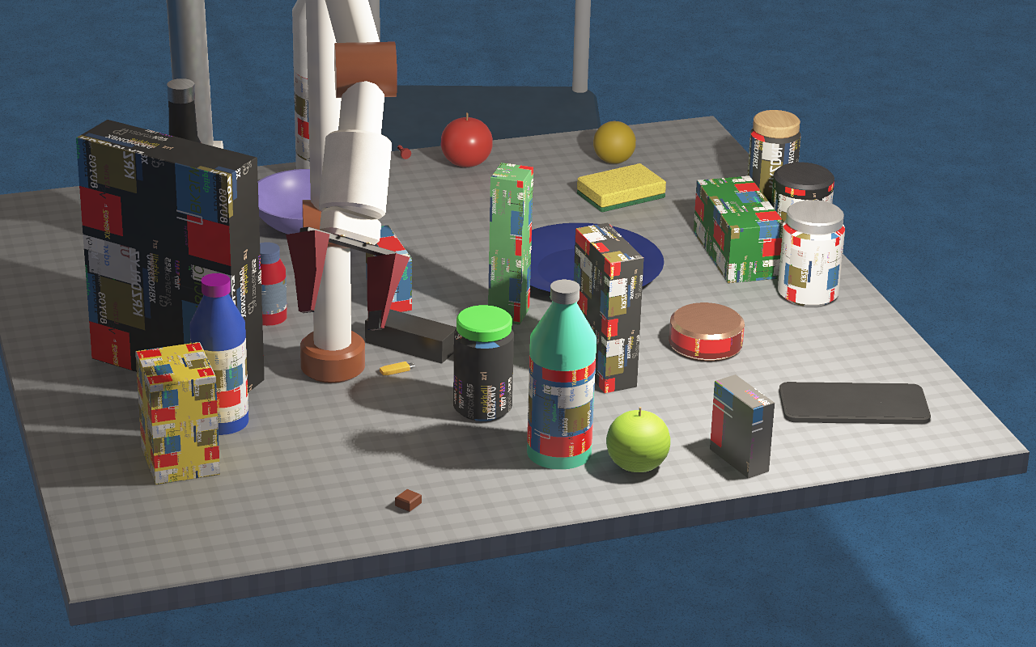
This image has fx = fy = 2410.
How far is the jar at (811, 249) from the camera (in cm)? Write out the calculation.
True size ≈ 12.5 cm
Endpoints: (807, 306), (816, 200)
Apparent size = √((816 − 807)² + (306 − 200)²) = 106 px
Depth = focal length × true size ÷ apparent size = 2410 × 12.5 ÷ 106 = 284.2 cm
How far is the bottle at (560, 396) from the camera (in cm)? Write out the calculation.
True size ≈ 20.7 cm
Endpoints: (558, 469), (565, 280)
Apparent size = √((565 − 558)² + (469 − 280)²) = 189 px
Depth = focal length × true size ÷ apparent size = 2410 × 20.7 ÷ 189 = 264.0 cm
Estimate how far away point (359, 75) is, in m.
2.362
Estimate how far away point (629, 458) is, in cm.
249.9
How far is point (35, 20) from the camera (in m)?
5.888
